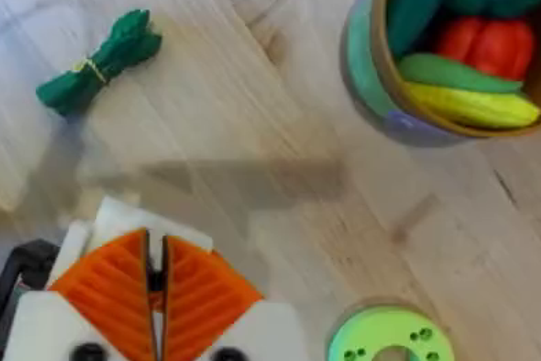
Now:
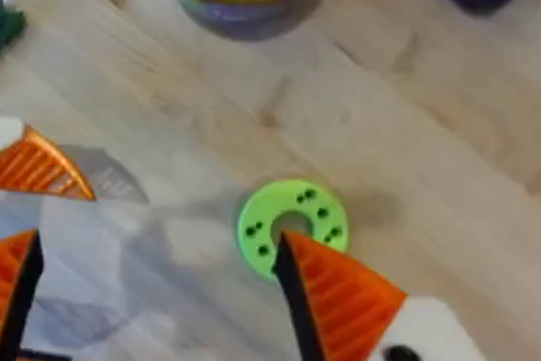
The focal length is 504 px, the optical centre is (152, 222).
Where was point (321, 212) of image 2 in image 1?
[430, 356]
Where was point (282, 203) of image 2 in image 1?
[394, 335]
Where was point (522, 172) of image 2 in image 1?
out of view
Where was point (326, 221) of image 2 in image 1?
out of view
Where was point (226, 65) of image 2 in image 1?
[372, 164]
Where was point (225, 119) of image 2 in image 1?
[353, 221]
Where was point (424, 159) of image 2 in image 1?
out of view
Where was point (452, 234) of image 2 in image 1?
out of view
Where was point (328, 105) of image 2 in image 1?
[467, 238]
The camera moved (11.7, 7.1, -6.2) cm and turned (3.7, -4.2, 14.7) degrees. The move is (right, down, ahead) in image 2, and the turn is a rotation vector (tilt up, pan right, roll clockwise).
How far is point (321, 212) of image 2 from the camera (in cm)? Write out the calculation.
Same point in image 1: (430, 356)
Lens distortion: small
Corrected for the turn = (430, 356) rotated by (-3.7, 4.2, -14.7) degrees = (516, 313)
Disparity in x = 516 − 321 = 195 px
Pixels from centre = 516 − 152 = 364 px
Depth = (focal length × move right − pixels from centre × move ahead) / disparity = (504 × 11.7 − 364 × (-6.2)) / 195 = (5896.8 − (-2256.8)) / 195 = 8153.6 / 195 = 41.8 cm
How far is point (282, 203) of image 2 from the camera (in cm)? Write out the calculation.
Same point in image 1: (394, 335)
Lens distortion: small
Corrected for the turn = (394, 335) rotated by (-3.7, 4.2, -14.7) degrees = (471, 301)
Disparity in x = 471 − 282 = 189 px
Pixels from centre = 471 − 152 = 319 px
Depth = (focal length × move right − pixels from centre × move ahead) / disparity = (504 × 11.7 − 319 × (-6.2)) / 189 = (5896.8 − (-1977.8)) / 189 = 7874.6 / 189 = 41.7 cm
